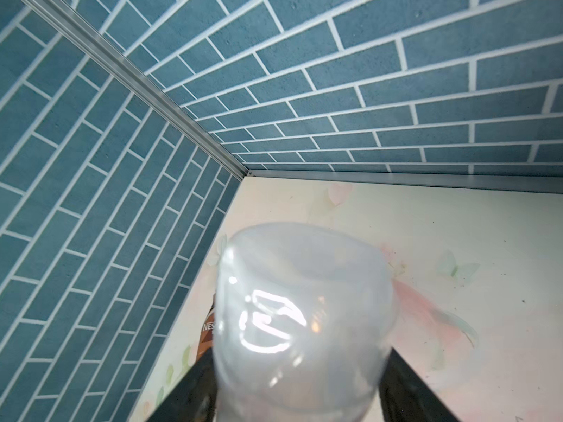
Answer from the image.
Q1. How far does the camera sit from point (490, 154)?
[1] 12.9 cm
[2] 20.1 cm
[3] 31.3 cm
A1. [3] 31.3 cm

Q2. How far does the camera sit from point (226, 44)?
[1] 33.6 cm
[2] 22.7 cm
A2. [1] 33.6 cm

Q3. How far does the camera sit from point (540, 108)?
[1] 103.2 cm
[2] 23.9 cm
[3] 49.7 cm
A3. [2] 23.9 cm

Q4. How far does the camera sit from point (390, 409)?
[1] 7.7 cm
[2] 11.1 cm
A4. [1] 7.7 cm

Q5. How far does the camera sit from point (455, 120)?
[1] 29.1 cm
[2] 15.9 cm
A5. [1] 29.1 cm

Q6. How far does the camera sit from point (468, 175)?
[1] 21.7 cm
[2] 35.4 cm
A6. [2] 35.4 cm

